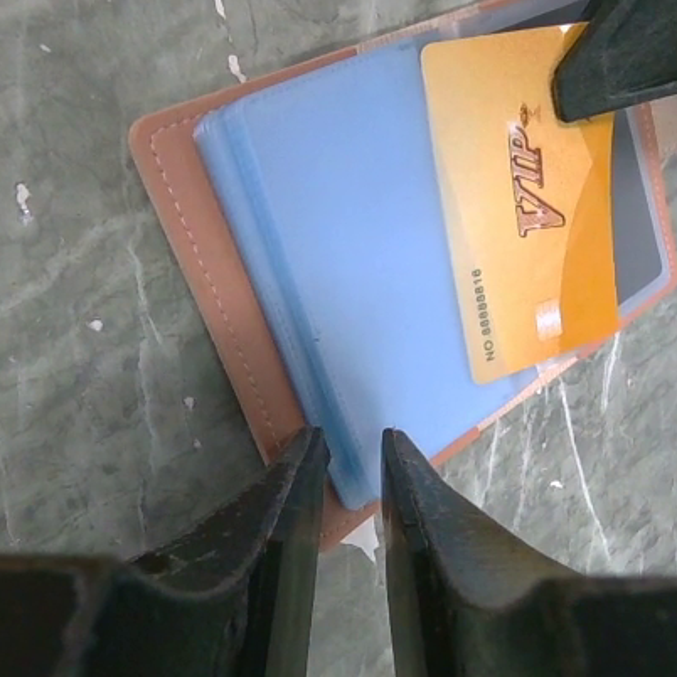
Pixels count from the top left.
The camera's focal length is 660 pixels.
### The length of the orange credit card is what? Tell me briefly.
Approximately 8.4 cm.

